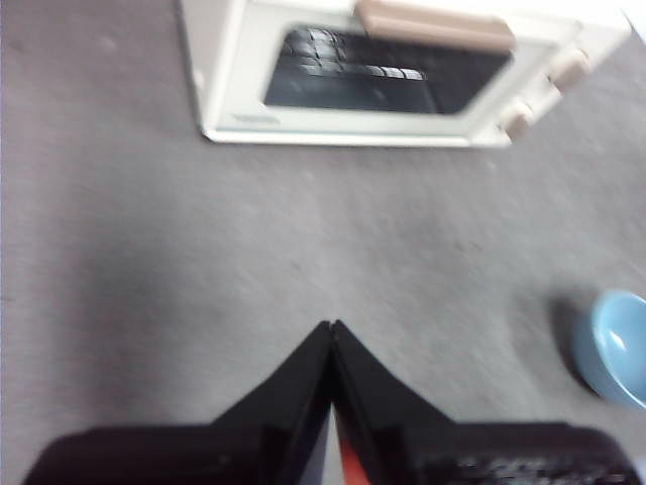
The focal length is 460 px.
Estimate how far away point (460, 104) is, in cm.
47.4
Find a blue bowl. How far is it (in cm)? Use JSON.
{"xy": [616, 346], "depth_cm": 50.3}
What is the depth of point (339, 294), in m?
0.426
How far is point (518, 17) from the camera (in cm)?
37.5
